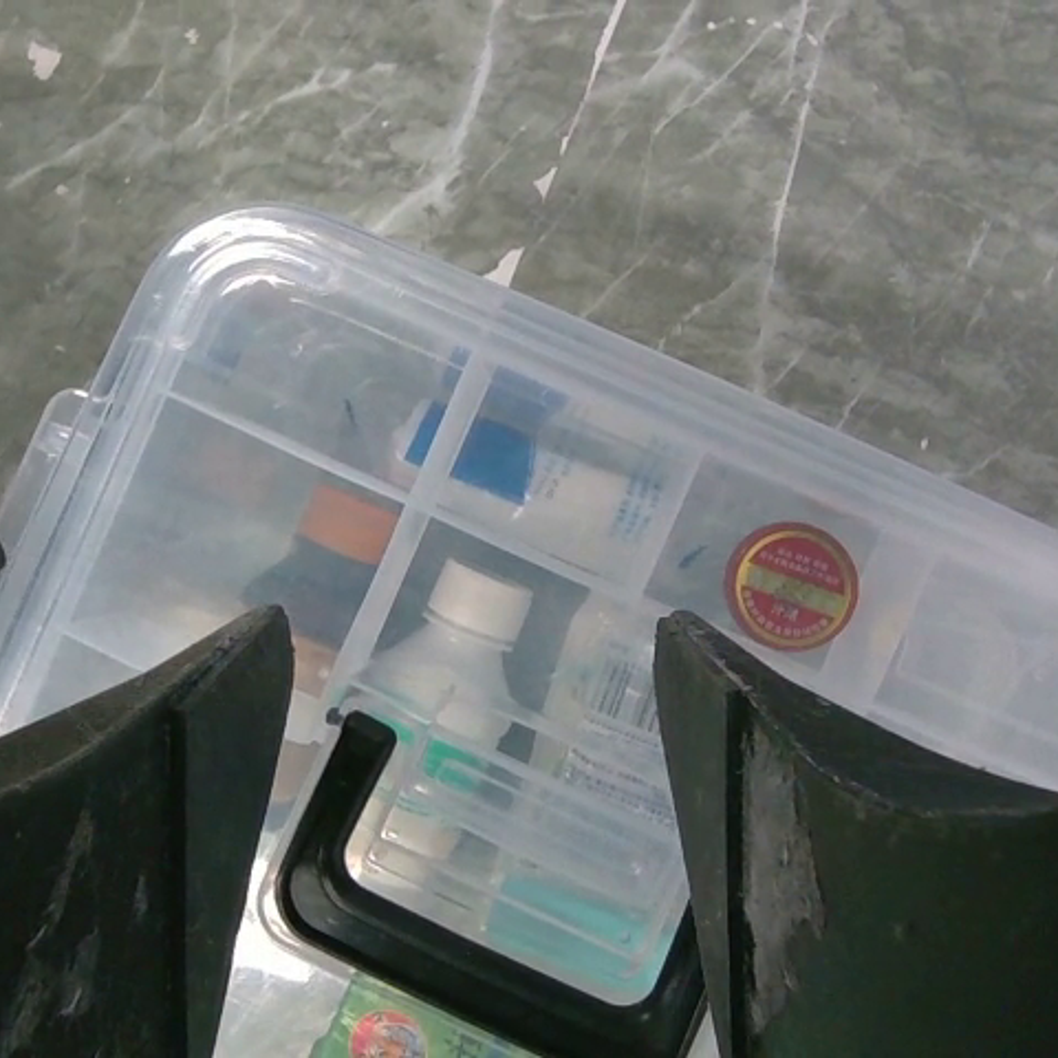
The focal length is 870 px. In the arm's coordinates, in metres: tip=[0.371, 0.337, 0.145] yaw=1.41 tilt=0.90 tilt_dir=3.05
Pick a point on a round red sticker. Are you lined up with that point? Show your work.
Round red sticker: pixel (790, 578)
Spot straight below the gripper: (492, 616)
Gap right in the picture ≈ 0.055 m
Gap up in the picture ≈ 0.007 m
Picture right, in the arm's axes = (cos(yaw), sin(yaw)) = (cos(1.41), sin(1.41)) = (0.160, 0.987)
Picture up, in the arm's axes = (-sin(yaw), cos(yaw)) = (-0.987, 0.160)
Move = gap right × picture right + gap up × picture up = 0.055 × (0.160, 0.987) + 0.007 × (-0.987, 0.160) = (0.002, 0.055) m
New position = tip + move = (0.371, 0.337) + (0.002, 0.055) = (0.373, 0.392) m
Distance to move = √(0.002² + 0.055²) = 0.055 m
Lined up (within 0.02 m)? 0.055 ≥ 0.02, so no
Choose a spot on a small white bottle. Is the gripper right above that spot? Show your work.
Small white bottle: pixel (441, 673)
Spot straight below the gripper: (492, 616)
Gap right in the picture ≈ -0.008 m
Gap up in the picture ≈ -0.010 m
Picture right, in the arm's axes = (cos(yaw), sin(yaw)) = (cos(1.41), sin(1.41)) = (0.160, 0.987)
Picture up, in the arm's axes = (-sin(yaw), cos(yaw)) = (-0.987, 0.160)
Move = gap right × picture right + gap up × picture up = -0.008 × (0.160, 0.987) + (-0.010) × (-0.987, 0.160) = (0.009, -0.009) m
New position = tip + move = (0.371, 0.337) + (0.009, -0.009) = (0.380, 0.328) m
Distance to move = √(0.009² + (-0.009)²) = 0.013 m
Lined up (within 0.02 m)? 0.013 < 0.02, so yes
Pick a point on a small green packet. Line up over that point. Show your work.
Small green packet: pixel (380, 1023)
Spot straight below the gripper: (492, 616)
Gap right in the picture ≈ -0.021 m
Gap up in the picture ≈ -0.077 m
Picture right, in the arm's axes = (cos(yaw), sin(yaw)) = (cos(1.41), sin(1.41)) = (0.160, 0.987)
Picture up, in the arm's axes = (-sin(yaw), cos(yaw)) = (-0.987, 0.160)
Move = gap right × picture right + gap up × picture up = -0.021 × (0.160, 0.987) + (-0.077) × (-0.987, 0.160) = (0.073, -0.033) m
New position = tip + move = (0.371, 0.337) + (0.073, -0.033) = (0.444, 0.304) m
Distance to move = √(0.073² + (-0.033)²) = 0.080 m
Already lined up (within 0.02 m)? 0.080 ≥ 0.02, so no
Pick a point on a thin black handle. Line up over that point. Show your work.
Thin black handle: pixel (521, 1003)
Spot straight below the gripper: (492, 616)
Gap right in the picture ≈ 0.006 m
Gap up in the picture ≈ -0.068 m
Picture right, in the arm's axes = (cos(yaw), sin(yaw)) = (cos(1.41), sin(1.41)) = (0.160, 0.987)
Picture up, in the arm's axes = (-sin(yaw), cos(yaw)) = (-0.987, 0.160)
Move = gap right × picture right + gap up × picture up = 0.006 × (0.160, 0.987) + (-0.068) × (-0.987, 0.160) = (0.068, -0.005) m
New position = tip + move = (0.371, 0.337) + (0.068, -0.005) = (0.439, 0.332) m
Distance to move = √(0.068² + (-0.005)²) = 0.068 m
Already lined up (within 0.02 m)? 0.068 ≥ 0.02, so no
